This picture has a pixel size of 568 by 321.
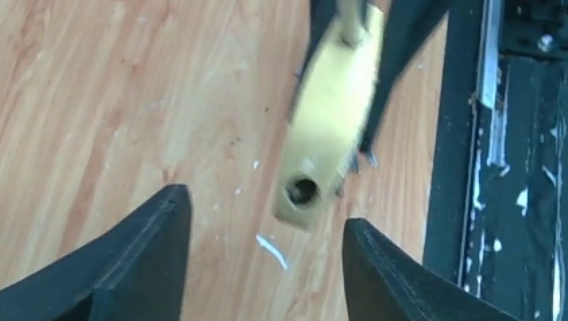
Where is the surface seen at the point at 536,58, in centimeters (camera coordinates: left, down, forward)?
(-21.3, -8.6, 50.0)

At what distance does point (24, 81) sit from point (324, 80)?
17.14 inches

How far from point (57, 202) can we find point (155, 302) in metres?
0.372

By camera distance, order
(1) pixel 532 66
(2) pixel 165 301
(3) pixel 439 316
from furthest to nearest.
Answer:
(1) pixel 532 66, (2) pixel 165 301, (3) pixel 439 316

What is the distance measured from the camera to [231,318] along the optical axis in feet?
1.384

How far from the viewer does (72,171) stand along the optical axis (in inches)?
18.37

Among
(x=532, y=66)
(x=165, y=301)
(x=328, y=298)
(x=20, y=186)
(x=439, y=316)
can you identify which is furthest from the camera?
(x=532, y=66)

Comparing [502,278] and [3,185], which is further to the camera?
[3,185]

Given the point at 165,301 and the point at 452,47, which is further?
the point at 452,47

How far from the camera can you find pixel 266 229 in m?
0.447

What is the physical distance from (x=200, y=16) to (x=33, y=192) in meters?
0.210

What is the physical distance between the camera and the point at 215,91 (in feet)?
1.619

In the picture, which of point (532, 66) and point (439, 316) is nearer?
point (439, 316)

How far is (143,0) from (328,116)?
44.0 centimetres

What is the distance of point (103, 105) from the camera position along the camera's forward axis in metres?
0.489

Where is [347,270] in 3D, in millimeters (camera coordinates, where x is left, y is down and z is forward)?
(-15, 26, 141)

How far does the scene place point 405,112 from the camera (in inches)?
19.07

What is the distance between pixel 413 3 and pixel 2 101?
43.3cm

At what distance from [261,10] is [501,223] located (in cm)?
27.2

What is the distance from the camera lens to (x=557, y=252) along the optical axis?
434 millimetres

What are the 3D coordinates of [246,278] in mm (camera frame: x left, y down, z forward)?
(29, 87, 433)

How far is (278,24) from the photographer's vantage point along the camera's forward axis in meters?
0.518

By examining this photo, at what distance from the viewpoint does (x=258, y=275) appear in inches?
17.06
